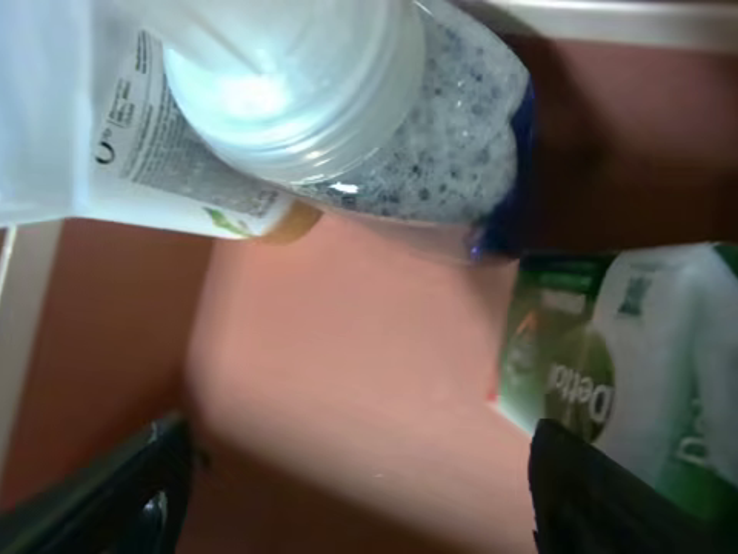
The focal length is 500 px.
**How far to the side of the end effector does the green packet at (661, 337) lie? Measure in cm. Answer in JSON. Use signs: + is left.**
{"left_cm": -5.5}

**how far forward along the tool axis is the green packet at (661, 337) relative to the finger tips
Measure in cm. Answer in JSON.**
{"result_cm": 0.5}

